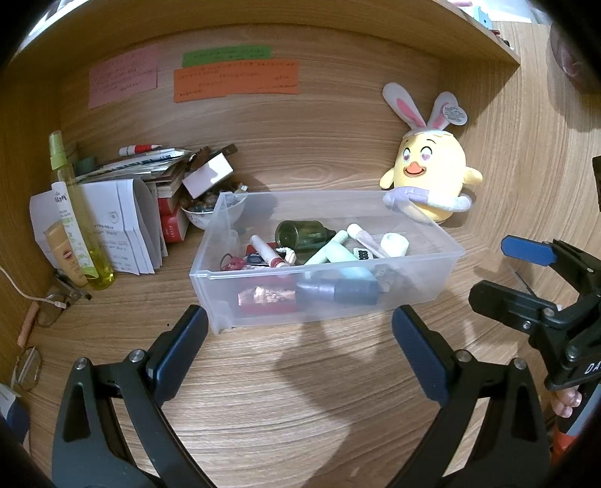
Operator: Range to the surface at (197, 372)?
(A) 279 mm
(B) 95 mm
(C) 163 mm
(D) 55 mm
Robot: C
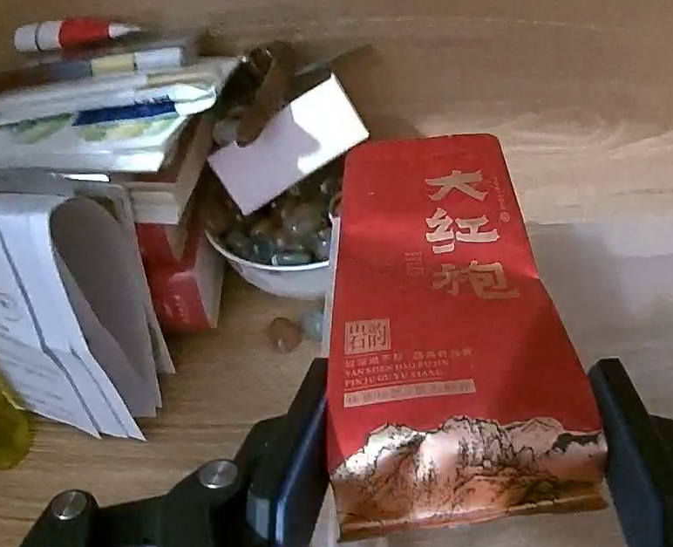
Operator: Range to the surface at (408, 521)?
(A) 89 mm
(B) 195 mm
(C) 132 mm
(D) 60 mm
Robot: A
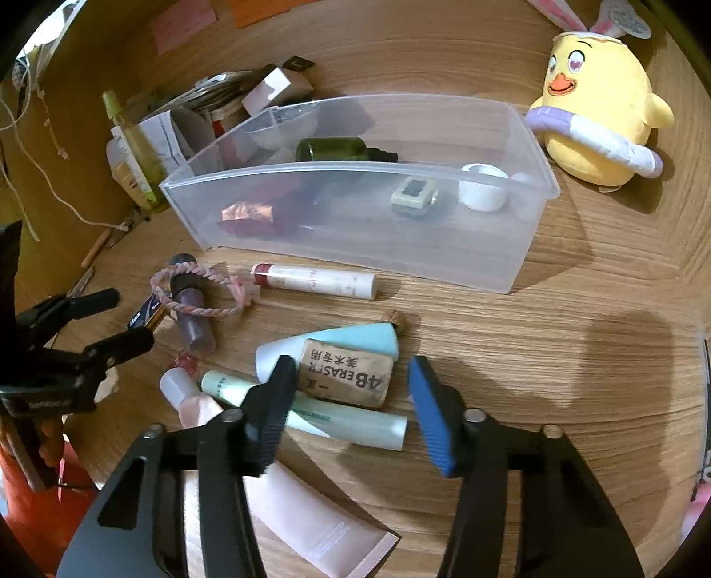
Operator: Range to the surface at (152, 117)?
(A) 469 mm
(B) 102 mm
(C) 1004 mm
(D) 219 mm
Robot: D
